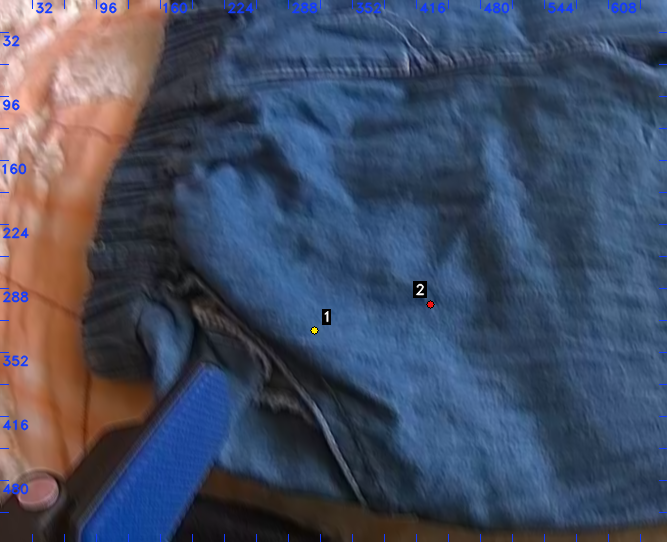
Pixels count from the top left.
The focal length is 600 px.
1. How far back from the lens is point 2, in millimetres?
191 mm.
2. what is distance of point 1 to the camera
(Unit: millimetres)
174 mm.
